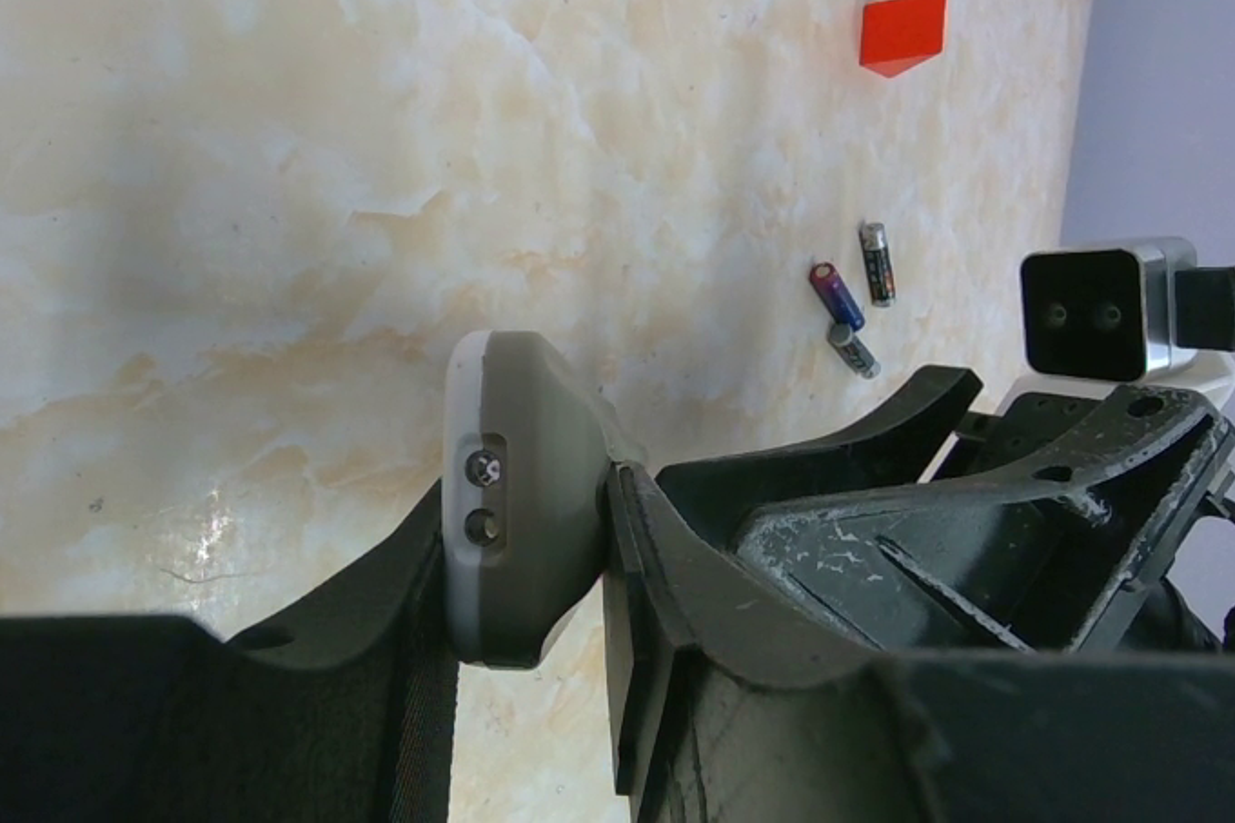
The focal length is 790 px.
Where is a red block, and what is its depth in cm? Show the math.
Location: (901, 22)
Edge pixels: (861, 33), (943, 33)
Apparent size = 943 - 861 = 82 px
Actual size: about 3.3 cm
Depth = focal length * actual size / apparent size = 790 * 3.3 / 82 = 31.8 cm
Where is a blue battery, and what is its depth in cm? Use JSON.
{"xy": [827, 282], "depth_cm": 33.3}
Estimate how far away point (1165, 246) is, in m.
0.23
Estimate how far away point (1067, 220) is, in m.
0.68
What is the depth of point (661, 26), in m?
0.24
